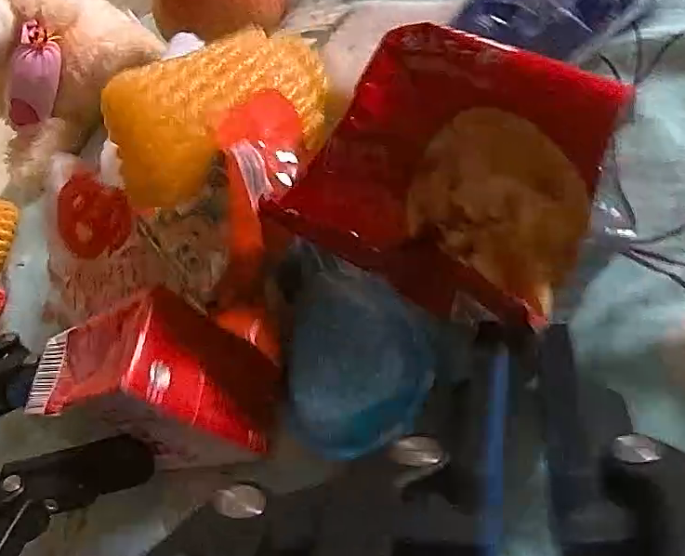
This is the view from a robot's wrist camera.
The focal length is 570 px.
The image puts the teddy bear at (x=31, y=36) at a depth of 361 millimetres.
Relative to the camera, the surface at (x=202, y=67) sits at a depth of 168 millimetres.
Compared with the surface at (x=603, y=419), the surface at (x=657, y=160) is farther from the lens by 50 millimetres.
